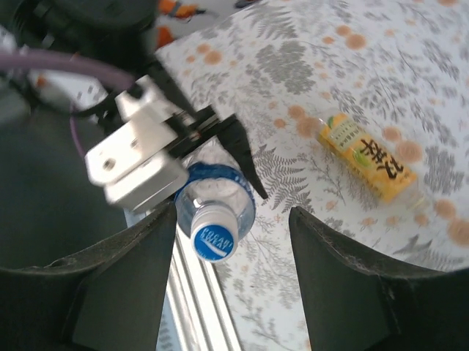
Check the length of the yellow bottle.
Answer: Approximately 9.2 inches.
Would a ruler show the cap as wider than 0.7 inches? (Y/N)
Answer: Y.
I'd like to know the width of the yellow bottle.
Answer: Approximately 2.3 inches.
